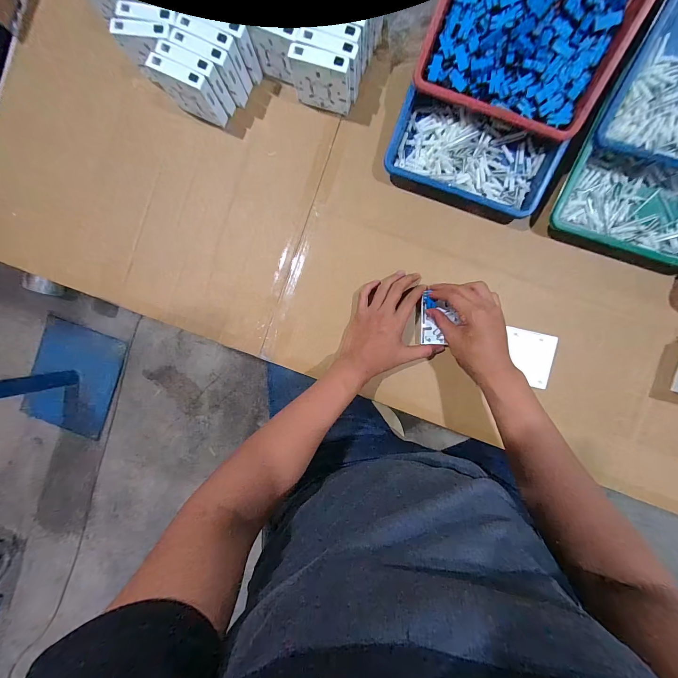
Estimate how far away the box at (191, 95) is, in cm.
46.9
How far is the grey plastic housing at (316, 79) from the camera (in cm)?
45.6
